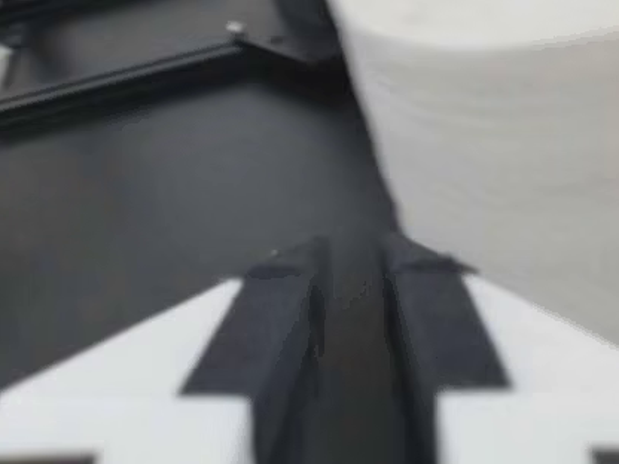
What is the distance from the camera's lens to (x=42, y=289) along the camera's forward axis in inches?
24.95

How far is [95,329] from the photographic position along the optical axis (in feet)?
1.945

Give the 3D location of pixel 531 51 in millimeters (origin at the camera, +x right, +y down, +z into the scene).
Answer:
(55, -44, 233)

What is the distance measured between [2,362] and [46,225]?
0.416 feet

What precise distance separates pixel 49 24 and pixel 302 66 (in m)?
0.308

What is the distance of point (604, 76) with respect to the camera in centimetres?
23.6

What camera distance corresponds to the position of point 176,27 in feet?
2.804

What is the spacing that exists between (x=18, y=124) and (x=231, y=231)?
267mm

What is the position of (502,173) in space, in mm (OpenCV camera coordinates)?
(54, -16, 265)

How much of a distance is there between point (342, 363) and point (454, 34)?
1.016ft

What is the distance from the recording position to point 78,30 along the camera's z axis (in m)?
0.897

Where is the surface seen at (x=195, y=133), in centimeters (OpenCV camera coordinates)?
(-8.6, -7.5, 72.5)

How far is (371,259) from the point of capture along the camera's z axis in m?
0.579

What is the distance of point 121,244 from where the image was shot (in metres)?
0.649

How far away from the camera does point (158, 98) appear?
773 millimetres

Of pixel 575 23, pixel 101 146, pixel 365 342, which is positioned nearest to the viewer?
pixel 575 23

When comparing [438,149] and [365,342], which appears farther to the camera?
[365,342]

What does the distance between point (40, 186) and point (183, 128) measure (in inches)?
4.55

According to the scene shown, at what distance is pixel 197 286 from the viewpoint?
0.597m

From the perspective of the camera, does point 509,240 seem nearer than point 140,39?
Yes

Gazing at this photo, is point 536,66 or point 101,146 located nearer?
point 536,66

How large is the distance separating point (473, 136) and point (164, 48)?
2.014 ft

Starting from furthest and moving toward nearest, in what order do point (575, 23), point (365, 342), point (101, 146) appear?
point (101, 146)
point (365, 342)
point (575, 23)
